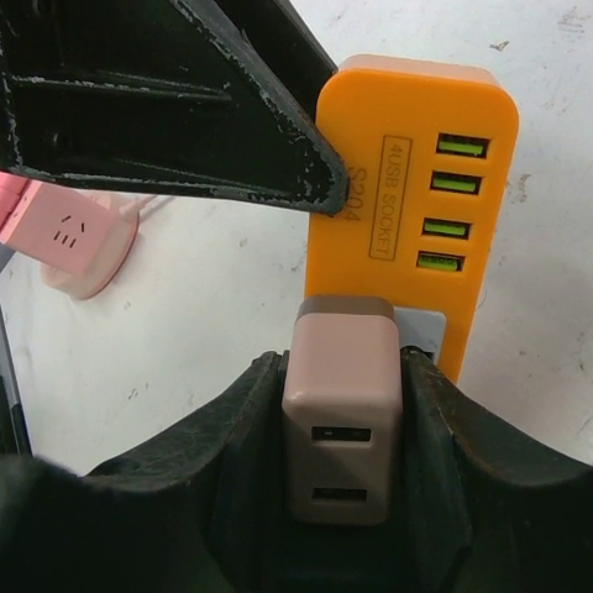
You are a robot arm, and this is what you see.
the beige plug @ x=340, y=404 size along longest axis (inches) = 2.2
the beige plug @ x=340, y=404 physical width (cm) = 2.5
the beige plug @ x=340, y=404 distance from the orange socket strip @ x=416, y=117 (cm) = 6.9
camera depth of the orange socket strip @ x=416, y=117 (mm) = 126
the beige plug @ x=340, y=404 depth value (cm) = 11.2
